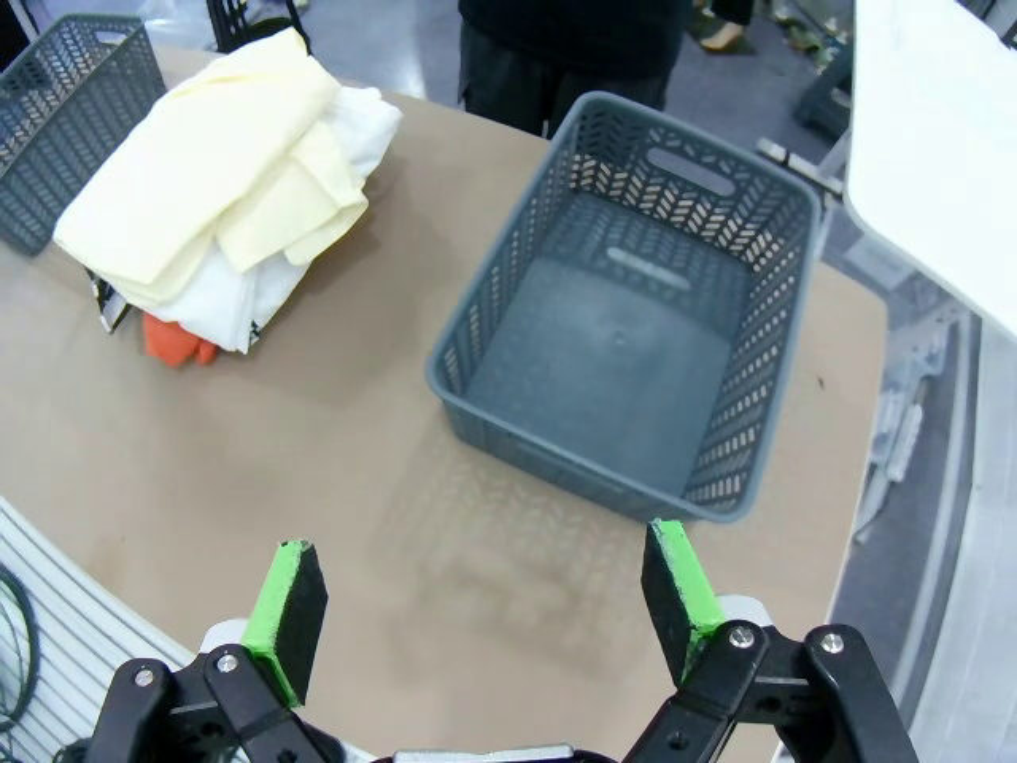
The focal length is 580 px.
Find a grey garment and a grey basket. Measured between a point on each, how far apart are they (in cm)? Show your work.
Grey garment: pixel (510, 88), depth ≈ 78.5 cm
Grey basket: pixel (612, 356), depth ≈ 49.6 cm
Gap in the image plane ≈ 43.8 cm
Depth gap = 78.5 - 49.6 = 28.9 cm
Distance = √(gap in the image plane² + depth gap²) = √(43.8² + 28.9²) = 52.5 cm
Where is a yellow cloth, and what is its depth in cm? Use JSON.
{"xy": [234, 159], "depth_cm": 38.3}
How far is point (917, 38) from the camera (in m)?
0.779
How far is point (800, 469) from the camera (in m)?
0.477
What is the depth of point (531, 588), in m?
0.433
